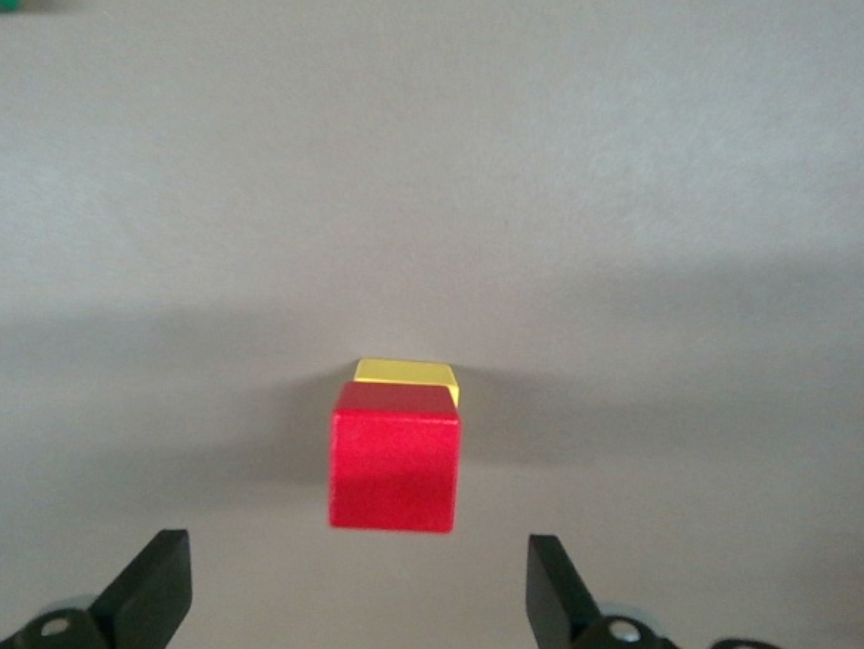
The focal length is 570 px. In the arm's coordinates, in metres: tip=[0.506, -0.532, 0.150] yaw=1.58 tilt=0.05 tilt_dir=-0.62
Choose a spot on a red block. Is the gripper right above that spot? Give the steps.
Red block: at (396, 433)
Where the gripper would land: (374, 492)
Gap right in the image ≈ 0.009 m
Gap up in the image ≈ 0.024 m
Image right, in the arm's axes = (cos(yaw), sin(yaw)) = (cos(1.58), sin(1.58)) = (-0.009, 1.000)
Image up, in the arm's axes = (-sin(yaw), cos(yaw)) = (-1.000, -0.009)
Move = gap right × image right + gap up × image up = 0.009 × (-0.009, 1.000) + 0.024 × (-1.000, -0.009) = (-0.024, 0.009) m
New position = tip + move = (0.506, -0.532) + (-0.024, 0.009) = (0.482, -0.523) m
Distance to move = √((-0.024)² + 0.009²) = 0.026 m
Lined up (within 0.02 m)? 0.026 ≥ 0.02, so no
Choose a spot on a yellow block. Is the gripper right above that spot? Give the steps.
Yellow block: at (372, 368)
Where the gripper would land: (374, 492)
Gap right in the image ≈ -0.005 m
Gap up in the image ≈ 0.037 m
Image right, in the arm's axes = (cos(yaw), sin(yaw)) = (cos(1.58), sin(1.58)) = (-0.009, 1.000)
Image up, in the arm's axes = (-sin(yaw), cos(yaw)) = (-1.000, -0.009)
Move = gap right × image right + gap up × image up = -0.005 × (-0.009, 1.000) + 0.037 × (-1.000, -0.009) = (-0.037, -0.005) m
New position = tip + move = (0.506, -0.532) + (-0.037, -0.005) = (0.469, -0.537) m
Distance to move = √((-0.037)² + (-0.005)²) = 0.037 m
Lined up (within 0.02 m)? 0.037 ≥ 0.02, so no
